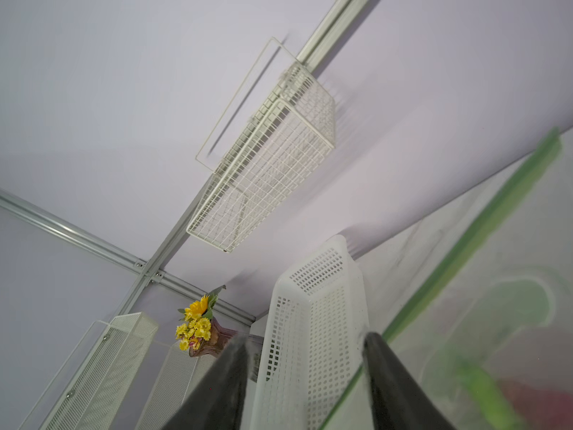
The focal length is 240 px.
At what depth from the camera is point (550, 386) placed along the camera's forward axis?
25.3 cm

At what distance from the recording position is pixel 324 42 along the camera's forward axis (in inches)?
13.29

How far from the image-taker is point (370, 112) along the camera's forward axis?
41.3cm

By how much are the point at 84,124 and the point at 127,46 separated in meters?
0.20

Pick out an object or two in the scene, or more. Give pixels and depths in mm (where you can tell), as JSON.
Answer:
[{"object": "white perforated basket", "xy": [313, 317], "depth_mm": 632}, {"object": "strip", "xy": [484, 231]}]

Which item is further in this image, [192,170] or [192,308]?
[192,308]

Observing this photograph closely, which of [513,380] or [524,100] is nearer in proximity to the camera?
[513,380]

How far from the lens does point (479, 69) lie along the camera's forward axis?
0.35m

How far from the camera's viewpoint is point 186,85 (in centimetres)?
42.4

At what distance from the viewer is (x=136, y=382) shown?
0.66 metres

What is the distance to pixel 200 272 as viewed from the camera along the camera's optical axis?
807 millimetres

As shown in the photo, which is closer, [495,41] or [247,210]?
[495,41]

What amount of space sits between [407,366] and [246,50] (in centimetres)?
54.3

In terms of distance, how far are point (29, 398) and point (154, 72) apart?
0.68 m

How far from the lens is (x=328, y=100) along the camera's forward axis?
36.0 cm

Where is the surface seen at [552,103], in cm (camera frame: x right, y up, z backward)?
(43.2, 16.8, -35.6)

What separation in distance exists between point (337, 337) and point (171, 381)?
482mm

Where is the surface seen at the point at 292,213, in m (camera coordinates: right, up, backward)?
(0.017, 0.004, -0.589)
